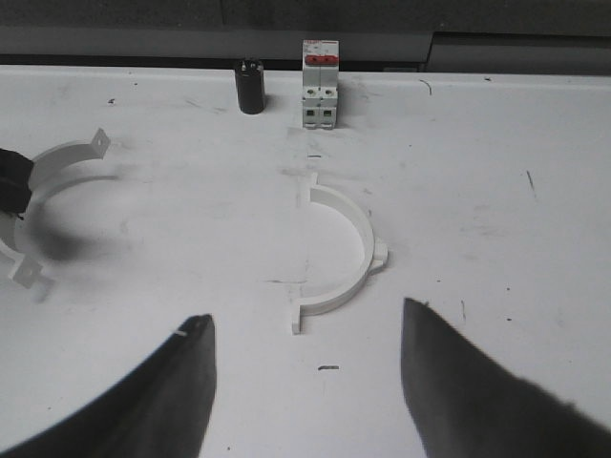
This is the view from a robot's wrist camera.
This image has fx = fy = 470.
For alignment with the breaker seen at [321, 84], the direction of travel is right.
Ignoring sideways offset, the breaker seen at [321, 84] is ahead of the fingertips along the gripper's pointing direction by 0.385 m.
